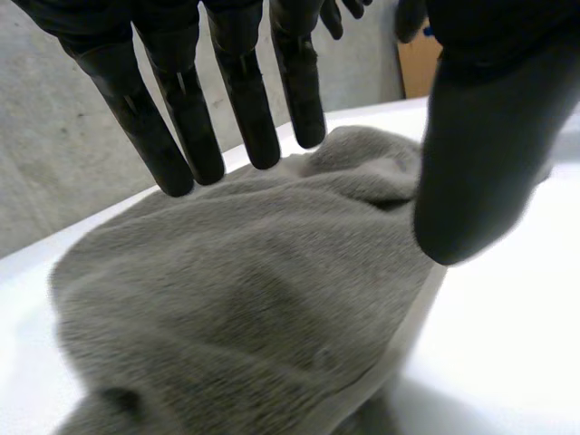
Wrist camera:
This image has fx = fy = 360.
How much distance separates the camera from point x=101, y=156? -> 66 centimeters
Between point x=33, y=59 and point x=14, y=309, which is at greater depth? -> point x=33, y=59
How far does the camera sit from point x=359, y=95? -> 116 centimeters
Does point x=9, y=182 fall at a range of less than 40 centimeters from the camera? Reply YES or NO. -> NO
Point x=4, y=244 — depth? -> 57 centimeters
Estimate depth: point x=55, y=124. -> 60 centimeters
